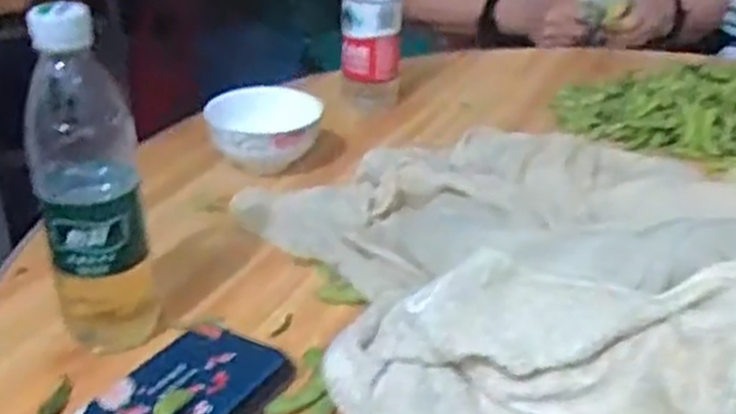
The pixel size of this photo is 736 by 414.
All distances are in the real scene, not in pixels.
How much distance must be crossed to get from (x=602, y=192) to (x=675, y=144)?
20.5 cm

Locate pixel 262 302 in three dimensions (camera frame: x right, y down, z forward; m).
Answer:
(-0.079, 0.072, 0.619)

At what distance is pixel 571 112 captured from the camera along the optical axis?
0.915m

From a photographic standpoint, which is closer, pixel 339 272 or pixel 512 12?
pixel 339 272

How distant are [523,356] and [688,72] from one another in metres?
0.562

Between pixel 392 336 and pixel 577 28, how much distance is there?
73.5 cm

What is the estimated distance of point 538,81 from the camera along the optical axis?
3.382ft

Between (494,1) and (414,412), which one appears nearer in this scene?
(414,412)

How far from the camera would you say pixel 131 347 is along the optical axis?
56.3 centimetres

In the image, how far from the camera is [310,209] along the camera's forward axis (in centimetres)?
69.2

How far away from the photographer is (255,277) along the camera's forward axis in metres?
0.646

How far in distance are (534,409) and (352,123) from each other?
519 mm

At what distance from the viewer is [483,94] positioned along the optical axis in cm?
99.9

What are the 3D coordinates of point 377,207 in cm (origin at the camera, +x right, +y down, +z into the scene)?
(0.7, 0.1, 69.3)

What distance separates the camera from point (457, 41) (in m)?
1.387

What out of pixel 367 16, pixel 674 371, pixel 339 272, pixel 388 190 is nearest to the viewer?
pixel 674 371

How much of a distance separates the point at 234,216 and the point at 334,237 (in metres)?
0.114

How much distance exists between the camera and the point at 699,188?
71.0 centimetres

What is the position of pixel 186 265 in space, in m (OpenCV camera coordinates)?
(-0.142, 0.045, 0.642)

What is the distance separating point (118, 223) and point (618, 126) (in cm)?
56.6

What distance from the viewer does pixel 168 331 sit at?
0.583m

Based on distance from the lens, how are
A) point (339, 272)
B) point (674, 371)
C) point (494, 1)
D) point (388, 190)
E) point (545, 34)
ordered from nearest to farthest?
1. point (674, 371)
2. point (339, 272)
3. point (388, 190)
4. point (545, 34)
5. point (494, 1)

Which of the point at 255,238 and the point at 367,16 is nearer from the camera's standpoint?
the point at 255,238
